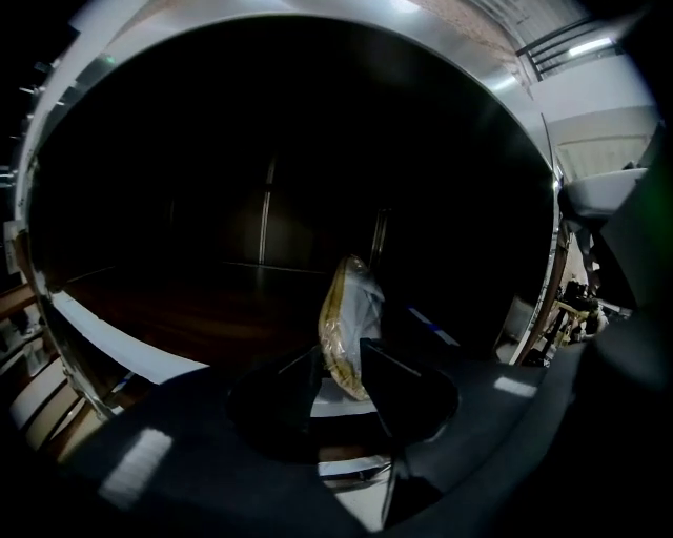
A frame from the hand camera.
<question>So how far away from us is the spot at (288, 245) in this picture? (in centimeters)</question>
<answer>46.4 cm</answer>
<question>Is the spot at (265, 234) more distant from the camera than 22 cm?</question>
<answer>yes</answer>
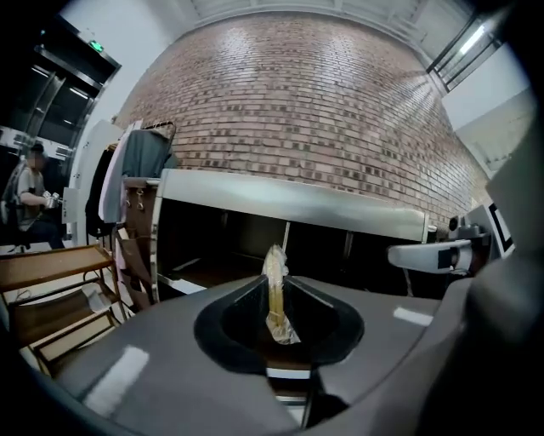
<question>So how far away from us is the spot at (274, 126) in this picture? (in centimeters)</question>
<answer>79.0 cm</answer>
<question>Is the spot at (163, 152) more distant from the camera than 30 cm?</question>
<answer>yes</answer>
